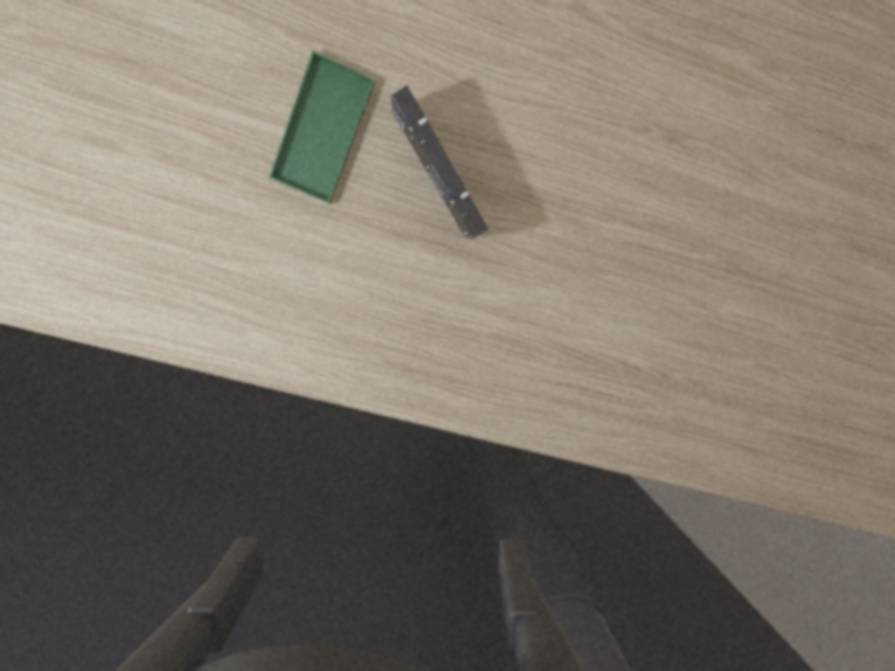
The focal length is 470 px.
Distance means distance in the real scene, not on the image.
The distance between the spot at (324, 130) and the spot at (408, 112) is 8.1 centimetres.
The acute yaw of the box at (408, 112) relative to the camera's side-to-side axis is 59°.
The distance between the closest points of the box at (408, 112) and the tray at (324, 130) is 2.0 centimetres.
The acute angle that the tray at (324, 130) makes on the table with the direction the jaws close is 67°.
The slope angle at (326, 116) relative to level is 0°.
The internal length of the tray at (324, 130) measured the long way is 9.7 centimetres.
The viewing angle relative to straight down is 13°.
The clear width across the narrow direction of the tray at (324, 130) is 4.6 centimetres.
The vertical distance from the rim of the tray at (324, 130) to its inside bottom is 0.8 centimetres.
